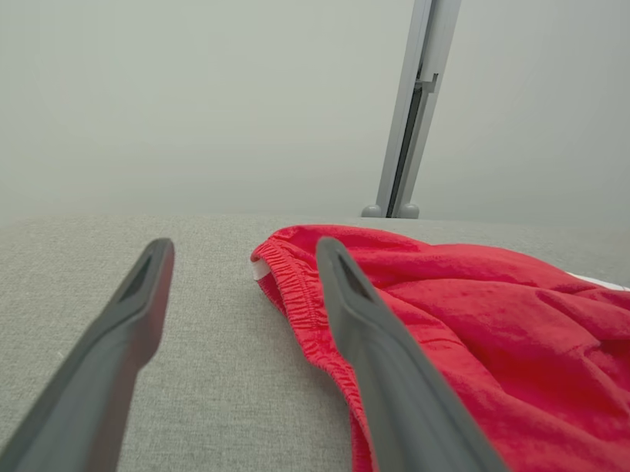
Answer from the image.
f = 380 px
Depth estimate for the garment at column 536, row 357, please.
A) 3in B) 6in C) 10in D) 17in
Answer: C) 10in
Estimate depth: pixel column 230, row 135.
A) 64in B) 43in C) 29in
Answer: C) 29in
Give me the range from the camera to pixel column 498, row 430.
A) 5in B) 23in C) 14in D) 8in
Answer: D) 8in
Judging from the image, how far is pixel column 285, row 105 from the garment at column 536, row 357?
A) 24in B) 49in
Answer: A) 24in
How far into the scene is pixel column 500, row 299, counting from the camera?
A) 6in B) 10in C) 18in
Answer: B) 10in
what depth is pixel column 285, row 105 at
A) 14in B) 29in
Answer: B) 29in
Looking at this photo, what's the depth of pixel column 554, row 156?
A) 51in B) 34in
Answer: B) 34in
